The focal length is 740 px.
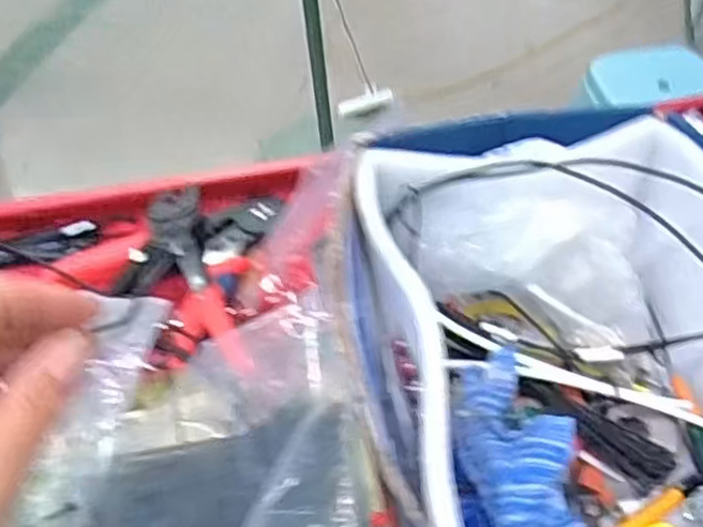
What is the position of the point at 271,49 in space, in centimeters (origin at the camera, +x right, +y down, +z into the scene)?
(-23.6, -67.3, 239.4)

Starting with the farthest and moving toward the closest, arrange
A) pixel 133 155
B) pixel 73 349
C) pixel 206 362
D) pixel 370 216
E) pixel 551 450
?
pixel 133 155 > pixel 206 362 > pixel 370 216 > pixel 551 450 > pixel 73 349

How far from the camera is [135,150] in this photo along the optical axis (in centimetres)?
229.9

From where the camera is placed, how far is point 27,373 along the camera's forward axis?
0.28 metres

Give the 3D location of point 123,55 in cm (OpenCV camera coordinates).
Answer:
(-64.1, -60.5, 227.5)

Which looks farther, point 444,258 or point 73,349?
point 444,258

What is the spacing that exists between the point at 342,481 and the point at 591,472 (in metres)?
0.14

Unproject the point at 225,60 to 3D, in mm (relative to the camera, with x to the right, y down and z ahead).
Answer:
(-372, -627, 2371)

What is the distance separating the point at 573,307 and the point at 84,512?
28.6cm

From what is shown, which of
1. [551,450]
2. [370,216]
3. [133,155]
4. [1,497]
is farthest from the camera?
[133,155]

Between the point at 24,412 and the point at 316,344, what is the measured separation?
165mm

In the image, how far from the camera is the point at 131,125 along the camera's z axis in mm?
2291

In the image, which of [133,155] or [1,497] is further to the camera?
[133,155]

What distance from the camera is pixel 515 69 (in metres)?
2.10

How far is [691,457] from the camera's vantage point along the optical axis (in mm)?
401

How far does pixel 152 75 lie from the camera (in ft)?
7.58

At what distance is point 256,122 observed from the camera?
2.41 metres

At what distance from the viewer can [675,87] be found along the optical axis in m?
1.43

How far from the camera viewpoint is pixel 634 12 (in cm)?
237.2

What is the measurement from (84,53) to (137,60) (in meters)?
0.14

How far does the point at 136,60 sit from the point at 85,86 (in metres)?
0.17

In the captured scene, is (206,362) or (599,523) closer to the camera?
(599,523)

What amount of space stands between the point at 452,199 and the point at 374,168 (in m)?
0.05
